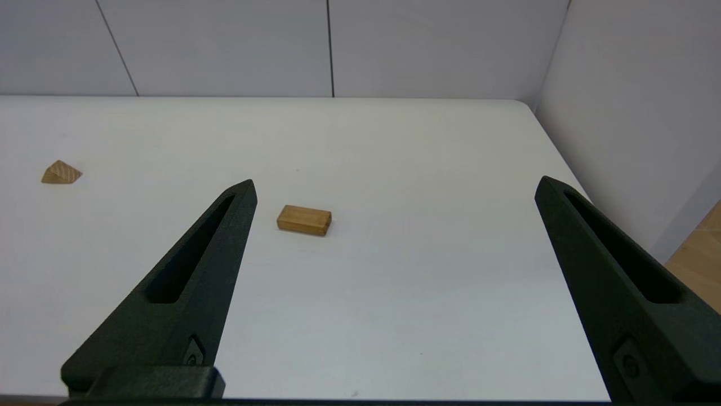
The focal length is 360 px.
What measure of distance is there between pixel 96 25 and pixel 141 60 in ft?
0.265

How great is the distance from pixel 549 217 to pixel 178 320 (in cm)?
10.7

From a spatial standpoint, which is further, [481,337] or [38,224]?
[38,224]

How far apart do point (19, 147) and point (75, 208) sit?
240 millimetres

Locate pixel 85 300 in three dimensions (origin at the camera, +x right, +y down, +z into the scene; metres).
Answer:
(-0.265, 0.092, 0.347)

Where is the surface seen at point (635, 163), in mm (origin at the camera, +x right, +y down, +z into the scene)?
(314, -48, 415)

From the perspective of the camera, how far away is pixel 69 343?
312mm

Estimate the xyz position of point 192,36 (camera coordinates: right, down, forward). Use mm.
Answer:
(-296, -296, 633)

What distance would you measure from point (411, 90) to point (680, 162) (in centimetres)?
42.8

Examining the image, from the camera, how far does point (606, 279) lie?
0.085 m

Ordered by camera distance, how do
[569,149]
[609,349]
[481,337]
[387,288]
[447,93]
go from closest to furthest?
1. [609,349]
2. [481,337]
3. [387,288]
4. [569,149]
5. [447,93]

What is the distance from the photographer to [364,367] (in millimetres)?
291

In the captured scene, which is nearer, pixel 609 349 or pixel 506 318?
pixel 609 349

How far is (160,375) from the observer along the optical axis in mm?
60

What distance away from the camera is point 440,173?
19.66 inches

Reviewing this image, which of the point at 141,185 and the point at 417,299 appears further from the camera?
the point at 141,185

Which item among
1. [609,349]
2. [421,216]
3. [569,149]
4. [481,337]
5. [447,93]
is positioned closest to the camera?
[609,349]

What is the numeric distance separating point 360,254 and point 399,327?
3.69 inches

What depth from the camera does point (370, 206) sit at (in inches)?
17.67

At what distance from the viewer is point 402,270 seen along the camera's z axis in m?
0.369

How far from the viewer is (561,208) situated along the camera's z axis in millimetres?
107

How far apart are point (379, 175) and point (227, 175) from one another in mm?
212

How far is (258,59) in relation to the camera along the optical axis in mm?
655
